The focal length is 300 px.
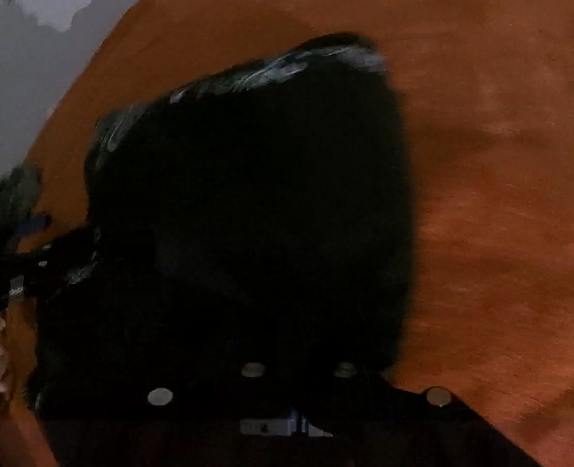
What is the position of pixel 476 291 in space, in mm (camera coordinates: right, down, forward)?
(73, 23, 98)

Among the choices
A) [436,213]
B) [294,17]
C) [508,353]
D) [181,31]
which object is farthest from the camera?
[181,31]

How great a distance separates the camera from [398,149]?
0.136 metres

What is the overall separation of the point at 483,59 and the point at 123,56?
1.938ft

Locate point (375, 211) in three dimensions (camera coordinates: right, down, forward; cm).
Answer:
(3.9, -1.0, 12.9)

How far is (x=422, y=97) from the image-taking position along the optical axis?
0.471 ft

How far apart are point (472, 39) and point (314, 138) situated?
0.459 feet

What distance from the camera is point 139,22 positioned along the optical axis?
54.9cm

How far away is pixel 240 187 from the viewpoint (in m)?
0.159

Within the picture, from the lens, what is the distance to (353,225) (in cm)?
13.1

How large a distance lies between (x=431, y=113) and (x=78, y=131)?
1.601ft

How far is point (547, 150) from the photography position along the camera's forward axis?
0.101 metres

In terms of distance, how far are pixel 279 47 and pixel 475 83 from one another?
0.163 meters

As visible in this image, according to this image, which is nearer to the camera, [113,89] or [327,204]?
[327,204]

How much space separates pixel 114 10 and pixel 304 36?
1057mm

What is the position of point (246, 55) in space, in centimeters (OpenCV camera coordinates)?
(-3.9, -16.2, 23.7)

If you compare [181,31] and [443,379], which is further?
[181,31]

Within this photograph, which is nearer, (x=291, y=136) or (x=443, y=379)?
(x=443, y=379)

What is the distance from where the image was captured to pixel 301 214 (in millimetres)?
143

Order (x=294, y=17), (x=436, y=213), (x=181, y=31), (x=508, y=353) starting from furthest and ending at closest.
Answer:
1. (x=181, y=31)
2. (x=294, y=17)
3. (x=436, y=213)
4. (x=508, y=353)

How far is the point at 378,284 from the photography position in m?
0.118

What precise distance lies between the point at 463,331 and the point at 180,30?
0.493m

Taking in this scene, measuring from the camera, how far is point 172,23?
1.302 ft
